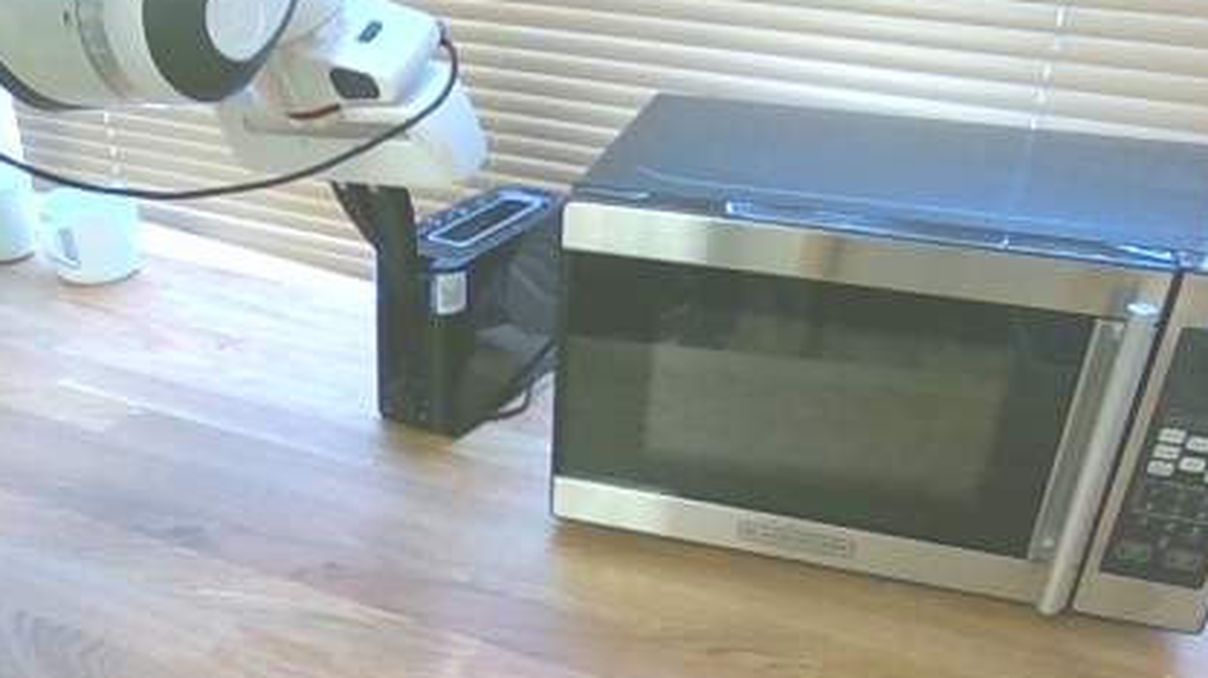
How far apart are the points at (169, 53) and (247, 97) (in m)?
0.184
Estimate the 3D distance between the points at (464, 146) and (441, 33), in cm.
6.8
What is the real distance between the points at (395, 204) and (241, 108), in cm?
12.0
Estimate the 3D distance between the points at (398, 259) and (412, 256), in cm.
1.2
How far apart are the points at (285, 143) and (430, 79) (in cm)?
13.6
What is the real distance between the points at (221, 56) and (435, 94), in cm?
14.7
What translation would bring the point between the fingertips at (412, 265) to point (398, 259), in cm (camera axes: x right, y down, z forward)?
-0.9, -0.2, -1.7
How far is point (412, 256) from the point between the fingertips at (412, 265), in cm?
2.1
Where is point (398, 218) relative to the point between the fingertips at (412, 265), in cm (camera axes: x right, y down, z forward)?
-0.6, -2.4, -5.6
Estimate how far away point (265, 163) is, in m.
0.812
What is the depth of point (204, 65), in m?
0.591
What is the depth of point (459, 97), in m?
0.709
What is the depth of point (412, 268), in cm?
84.7
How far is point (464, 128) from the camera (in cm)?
71.5
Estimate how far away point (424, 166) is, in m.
0.738
